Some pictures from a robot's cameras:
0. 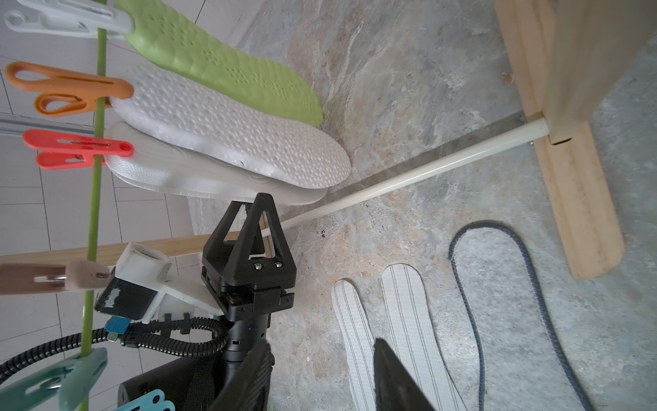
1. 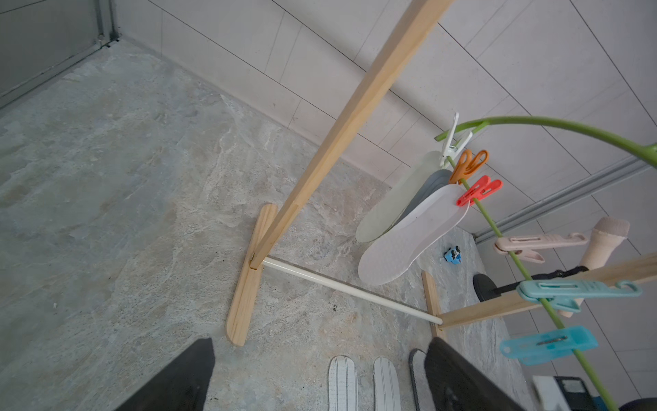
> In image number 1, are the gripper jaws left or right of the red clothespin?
left
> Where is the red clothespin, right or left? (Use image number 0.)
left
